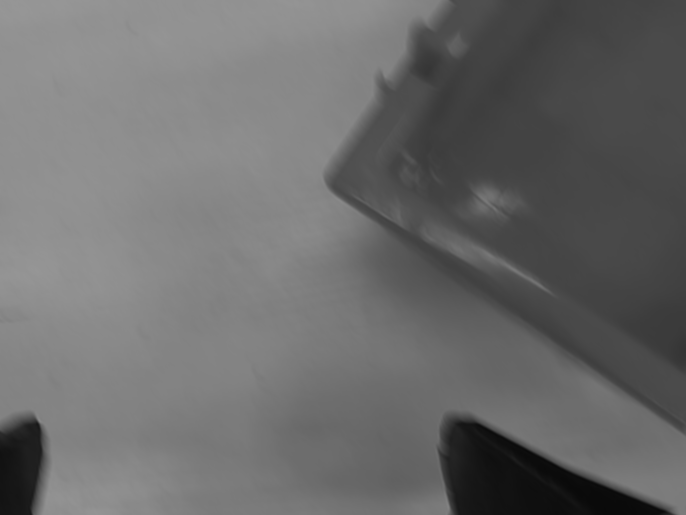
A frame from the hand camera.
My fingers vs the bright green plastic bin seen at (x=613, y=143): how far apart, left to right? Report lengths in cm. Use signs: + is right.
12
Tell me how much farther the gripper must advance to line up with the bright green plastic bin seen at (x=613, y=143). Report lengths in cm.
10
